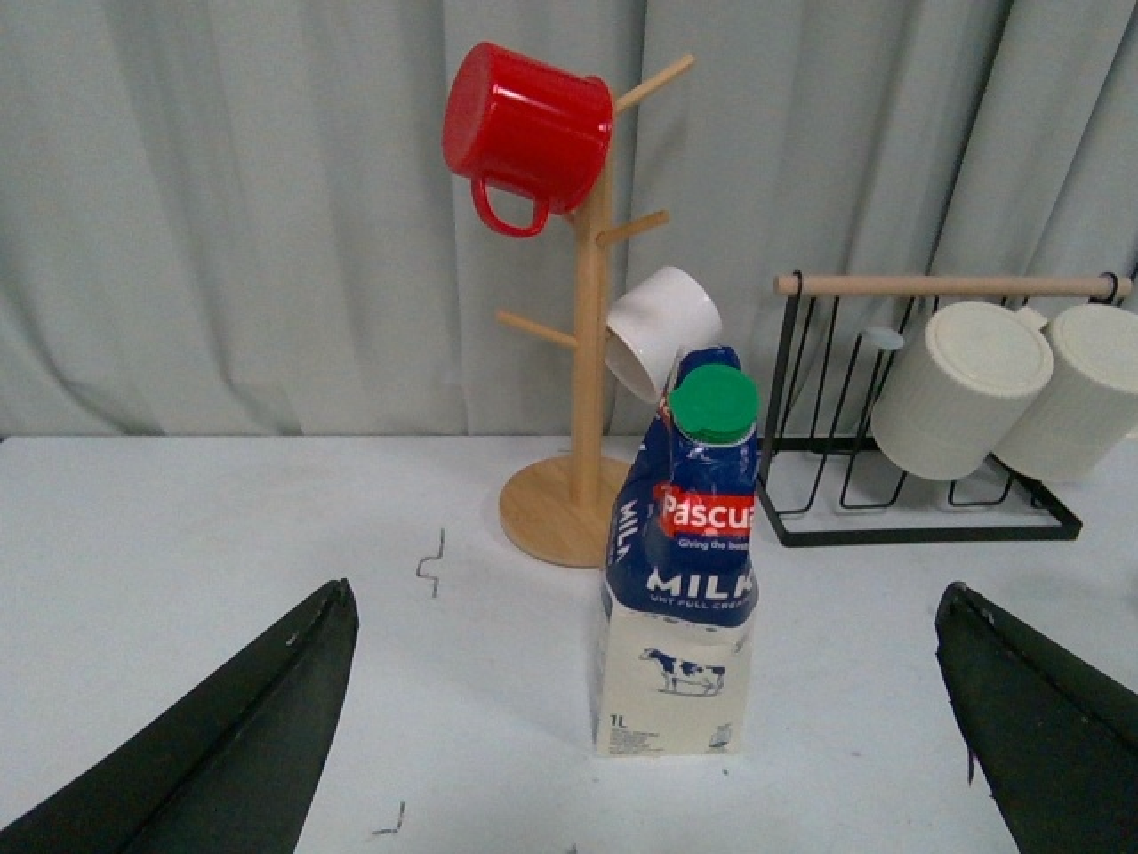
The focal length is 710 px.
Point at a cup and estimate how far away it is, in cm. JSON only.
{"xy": [527, 125], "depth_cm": 34.9}
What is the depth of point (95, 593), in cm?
45.2
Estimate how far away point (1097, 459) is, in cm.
46.9
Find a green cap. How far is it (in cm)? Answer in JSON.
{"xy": [713, 404], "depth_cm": 26.1}
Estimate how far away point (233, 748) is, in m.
0.070
